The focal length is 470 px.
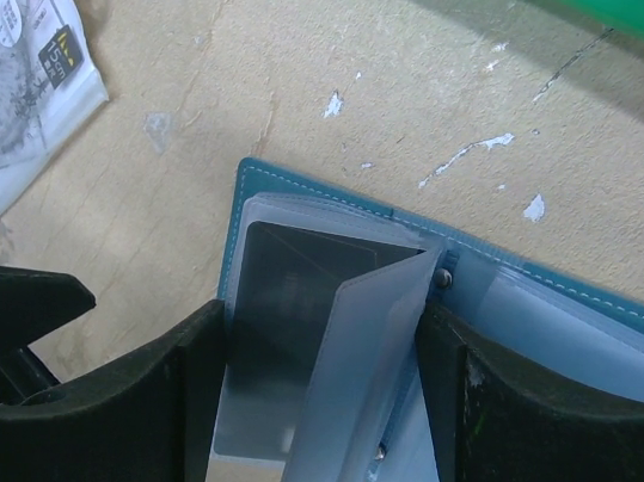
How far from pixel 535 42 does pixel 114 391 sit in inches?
5.06

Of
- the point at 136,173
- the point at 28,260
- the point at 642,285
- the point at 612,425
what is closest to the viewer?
the point at 612,425

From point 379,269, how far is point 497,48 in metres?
0.069

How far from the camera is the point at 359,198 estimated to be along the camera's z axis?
0.158 meters

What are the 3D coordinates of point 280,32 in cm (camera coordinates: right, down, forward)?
(-1.4, -7.1, 16.3)

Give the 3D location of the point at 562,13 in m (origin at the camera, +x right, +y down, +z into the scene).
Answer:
(0.061, -0.058, 0.120)

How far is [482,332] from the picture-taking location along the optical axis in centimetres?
14.1

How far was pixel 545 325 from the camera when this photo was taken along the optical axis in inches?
5.19

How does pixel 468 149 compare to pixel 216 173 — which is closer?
pixel 468 149

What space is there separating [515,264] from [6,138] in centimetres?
26.0

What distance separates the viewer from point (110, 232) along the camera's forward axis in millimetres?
230

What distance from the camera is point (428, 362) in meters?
0.129

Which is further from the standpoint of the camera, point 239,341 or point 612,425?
point 239,341

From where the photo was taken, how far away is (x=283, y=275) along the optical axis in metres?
0.131

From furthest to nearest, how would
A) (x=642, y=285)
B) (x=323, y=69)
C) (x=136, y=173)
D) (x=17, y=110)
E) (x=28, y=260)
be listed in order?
1. (x=28, y=260)
2. (x=17, y=110)
3. (x=136, y=173)
4. (x=323, y=69)
5. (x=642, y=285)

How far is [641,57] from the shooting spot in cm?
11.3

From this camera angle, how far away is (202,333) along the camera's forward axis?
0.113 metres

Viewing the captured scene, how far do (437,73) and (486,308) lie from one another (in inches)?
2.80

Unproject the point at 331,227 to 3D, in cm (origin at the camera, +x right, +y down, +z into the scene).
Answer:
(0.3, -0.4, 12.8)

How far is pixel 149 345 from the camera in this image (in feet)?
0.339

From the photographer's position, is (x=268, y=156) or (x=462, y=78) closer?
(x=462, y=78)

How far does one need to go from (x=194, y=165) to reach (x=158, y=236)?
41mm

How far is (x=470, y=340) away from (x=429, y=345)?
2.4 centimetres
